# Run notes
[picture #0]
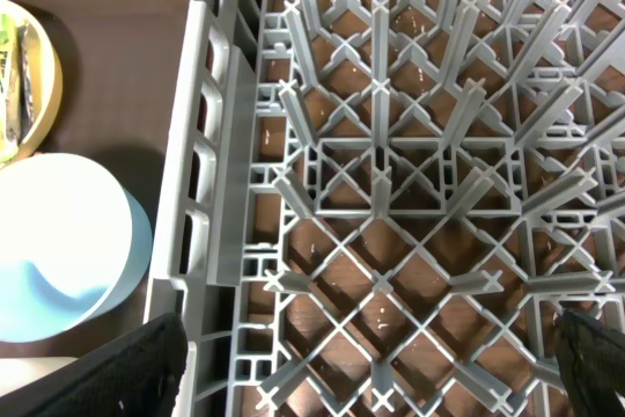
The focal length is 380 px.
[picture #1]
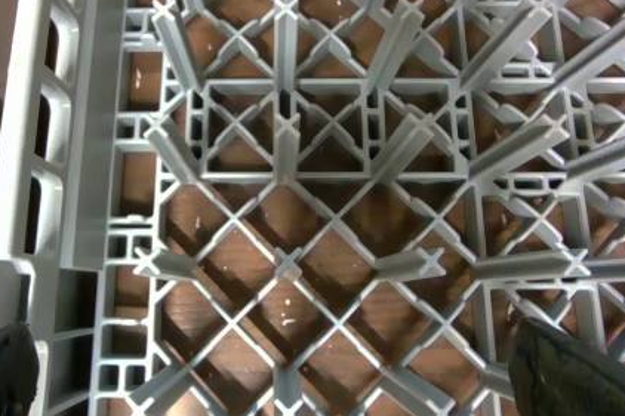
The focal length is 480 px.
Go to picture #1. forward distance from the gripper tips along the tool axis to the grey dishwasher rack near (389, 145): 0.138 metres.
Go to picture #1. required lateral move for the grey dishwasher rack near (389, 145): Right.
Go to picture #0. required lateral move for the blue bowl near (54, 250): Left.
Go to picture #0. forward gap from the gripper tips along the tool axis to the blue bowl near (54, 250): 0.165 metres.
